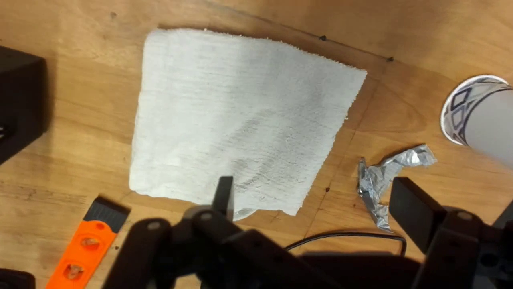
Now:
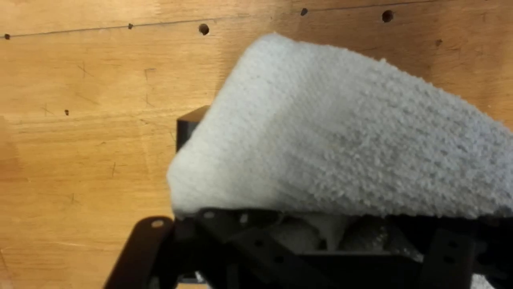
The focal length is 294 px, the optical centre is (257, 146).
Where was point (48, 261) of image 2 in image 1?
out of view
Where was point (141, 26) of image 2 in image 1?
out of view
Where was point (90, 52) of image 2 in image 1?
out of view
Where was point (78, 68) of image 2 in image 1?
out of view
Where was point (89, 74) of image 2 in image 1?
out of view
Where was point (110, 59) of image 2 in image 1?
out of view
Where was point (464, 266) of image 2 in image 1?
on the gripper
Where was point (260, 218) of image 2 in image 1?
moved
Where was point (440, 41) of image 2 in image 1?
[114, 12]
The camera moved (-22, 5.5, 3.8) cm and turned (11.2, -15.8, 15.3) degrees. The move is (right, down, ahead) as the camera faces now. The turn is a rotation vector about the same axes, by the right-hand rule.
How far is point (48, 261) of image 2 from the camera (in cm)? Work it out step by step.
Match in image 1: out of view, so can't triangulate
Depth ≈ 36.8 cm
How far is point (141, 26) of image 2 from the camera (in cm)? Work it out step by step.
Match in image 1: out of view, so can't triangulate
Depth ≈ 27.2 cm
